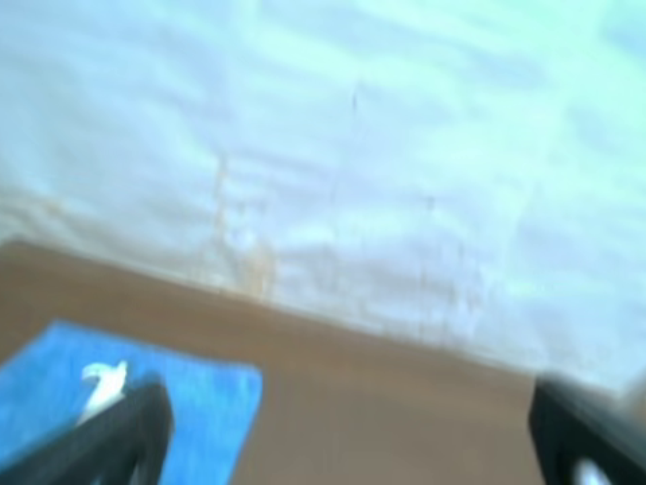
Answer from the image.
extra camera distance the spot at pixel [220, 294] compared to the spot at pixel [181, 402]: 22.4 cm.
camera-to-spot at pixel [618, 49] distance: 57.8 cm.
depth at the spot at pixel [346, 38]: 60.5 cm.
